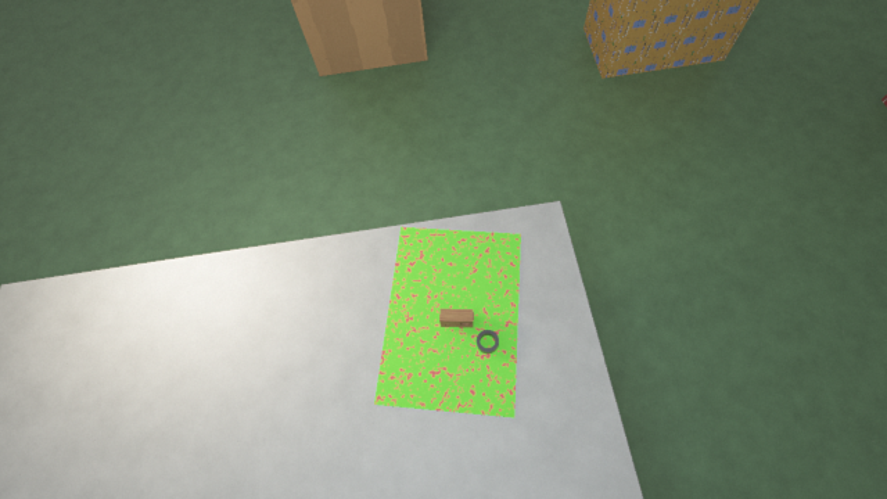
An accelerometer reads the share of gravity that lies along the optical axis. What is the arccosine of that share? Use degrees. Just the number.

26

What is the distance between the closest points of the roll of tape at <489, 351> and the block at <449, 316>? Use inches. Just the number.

0.8

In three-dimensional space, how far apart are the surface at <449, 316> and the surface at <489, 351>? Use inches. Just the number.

4.3

